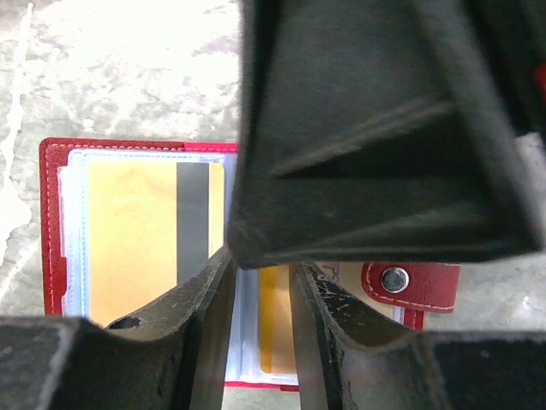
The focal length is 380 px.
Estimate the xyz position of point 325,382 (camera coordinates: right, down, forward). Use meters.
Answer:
(0.010, 0.035, 0.073)

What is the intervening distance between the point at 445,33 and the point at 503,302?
0.472 ft

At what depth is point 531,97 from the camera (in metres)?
0.063

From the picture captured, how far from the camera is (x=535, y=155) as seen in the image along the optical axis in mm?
153

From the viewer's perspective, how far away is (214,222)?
0.151 meters

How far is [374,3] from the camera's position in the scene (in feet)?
0.201

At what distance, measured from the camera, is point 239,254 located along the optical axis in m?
0.110

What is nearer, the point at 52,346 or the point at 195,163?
the point at 52,346

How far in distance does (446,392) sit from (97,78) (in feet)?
0.552

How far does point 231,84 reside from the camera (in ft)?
0.508

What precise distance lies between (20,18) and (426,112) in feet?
0.570

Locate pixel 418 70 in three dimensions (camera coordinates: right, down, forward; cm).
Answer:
(2.4, -2.2, 6.1)

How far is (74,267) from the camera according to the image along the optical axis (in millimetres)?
155

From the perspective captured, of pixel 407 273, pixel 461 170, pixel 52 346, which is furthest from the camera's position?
pixel 407 273

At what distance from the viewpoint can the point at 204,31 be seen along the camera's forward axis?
154 millimetres

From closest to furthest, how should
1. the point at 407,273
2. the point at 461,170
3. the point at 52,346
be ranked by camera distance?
the point at 52,346, the point at 461,170, the point at 407,273

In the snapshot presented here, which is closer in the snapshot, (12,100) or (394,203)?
(394,203)

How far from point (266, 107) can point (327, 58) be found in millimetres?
18

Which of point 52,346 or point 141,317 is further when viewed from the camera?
point 141,317

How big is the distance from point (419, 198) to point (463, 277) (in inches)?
4.12

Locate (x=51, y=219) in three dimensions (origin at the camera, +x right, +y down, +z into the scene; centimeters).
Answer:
(-9.3, 0.6, 15.5)

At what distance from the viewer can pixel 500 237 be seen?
2.22 inches

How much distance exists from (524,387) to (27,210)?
7.20 inches
